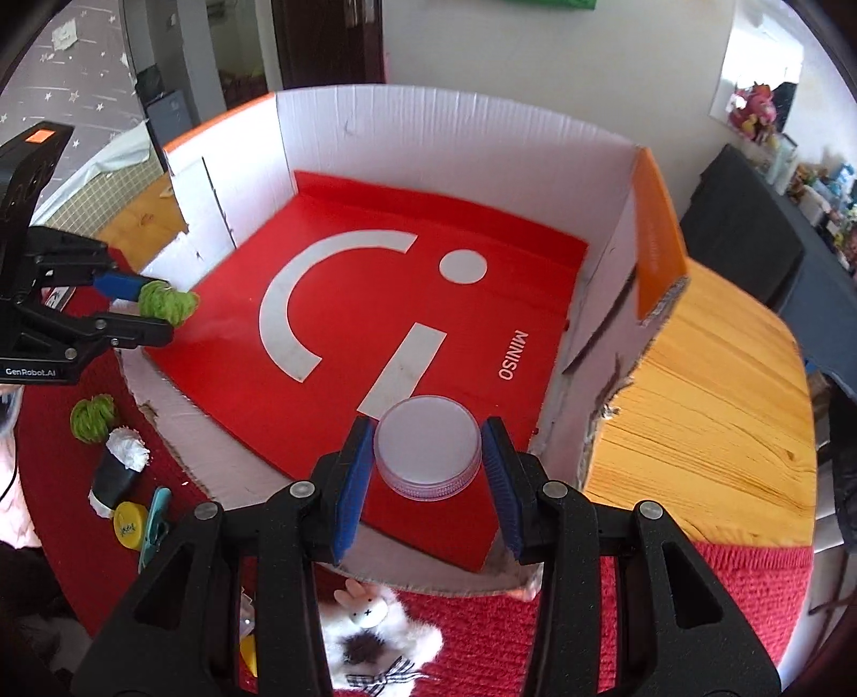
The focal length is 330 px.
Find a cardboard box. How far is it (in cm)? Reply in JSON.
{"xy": [536, 165], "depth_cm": 16.4}
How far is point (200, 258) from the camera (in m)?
0.203
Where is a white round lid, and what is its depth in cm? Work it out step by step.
Location: (427, 439)
Opposite edges: (427, 395), (427, 500)
Size in the image = 500 - 395 = 105 px
Physical size: about 3.8 cm
Depth = focal length * physical size / size in the image = 330 * 3.8 / 105 = 11.9 cm
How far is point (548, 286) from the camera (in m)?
0.192
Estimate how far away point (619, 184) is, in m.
0.148
